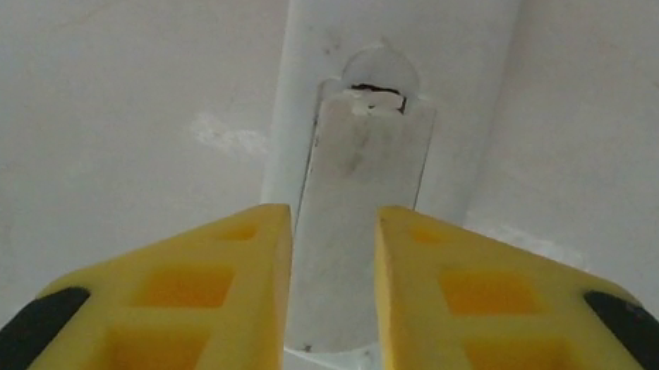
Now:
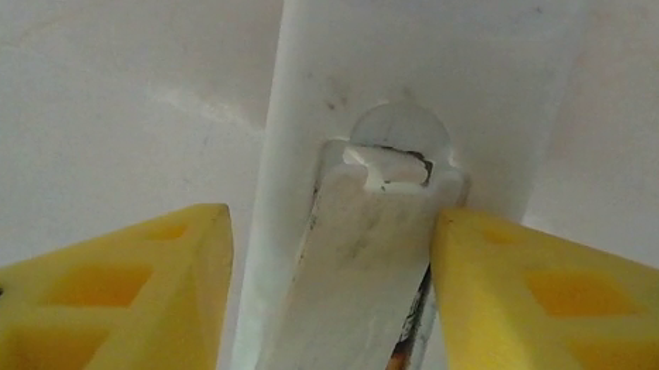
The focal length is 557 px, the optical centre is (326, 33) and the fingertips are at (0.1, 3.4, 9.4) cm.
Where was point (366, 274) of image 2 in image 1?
[364, 185]
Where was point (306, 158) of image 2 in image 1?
[308, 95]
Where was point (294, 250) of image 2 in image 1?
[302, 167]
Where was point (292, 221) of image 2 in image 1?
[300, 145]
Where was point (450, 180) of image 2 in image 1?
[422, 109]
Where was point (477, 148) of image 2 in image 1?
[440, 85]
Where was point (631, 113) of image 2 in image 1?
[572, 65]
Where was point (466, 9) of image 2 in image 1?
out of view
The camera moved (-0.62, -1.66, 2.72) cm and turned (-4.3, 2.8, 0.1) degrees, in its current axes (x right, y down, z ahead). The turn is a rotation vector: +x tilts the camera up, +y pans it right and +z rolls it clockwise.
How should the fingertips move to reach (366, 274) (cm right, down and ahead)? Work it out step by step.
Match in image 1: (364, 185)
Lens distortion: small
With the camera's turn undone = (364, 185) rotated by (4.3, -2.8, -0.1) degrees = (337, 141)
Disparity in y = 141 - 274 = -133 px
Pixels from centre = 141 - 33 = 108 px
Depth = (focal length × move down - pixels from centre × move ahead) / disparity = (557 × (-1.66) - 108 × 2.72) / (-133) = (-924.62 - 293.76) / (-133) = -1218.38 / (-133) = 9.2 cm
Right of the camera = (x - centre x) × depth / focal length = (366 - 326) × 9.2 / 557 = 0.7 cm
Down from the camera = (y - centre y) × depth / focal length = (274 - 33) × 9.2 / 557 = 4.0 cm
Offset = (right, down, depth) - fingertips = (0.7, 4.0, 9.2) - (0.1, 3.4, 9.4) = (0.6, 0.6, -0.2) cm
Would closing now pinch that exact spot? yes
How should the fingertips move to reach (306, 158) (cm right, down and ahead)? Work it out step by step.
Match in image 1: (308, 95)
Lens distortion: small
With the camera's turn undone = (308, 95) rotated by (4.3, -2.8, -0.1) degrees = (281, 53)
Disparity in y = 53 - 158 = -105 px
Pixels from centre = 53 - 33 = 20 px
Depth = (focal length × move down - pixels from centre × move ahead) / disparity = (557 × (-1.66) - 20 × 2.72) / (-105) = (-924.62 - 54.4) / (-105) = -979.02 / (-105) = 9.3 cm
Right of the camera = (x - centre x) × depth / focal length = (306 - 326) × 9.3 / 557 = -0.3 cm
Down from the camera = (y - centre y) × depth / focal length = (158 - 33) × 9.3 / 557 = 2.1 cm
Offset = (right, down, depth) - fingertips = (-0.3, 2.1, 9.3) - (0.1, 3.4, 9.4) = (-0.4, -1.3, -0.1) cm
Would closing now pinch that exact spot? maybe
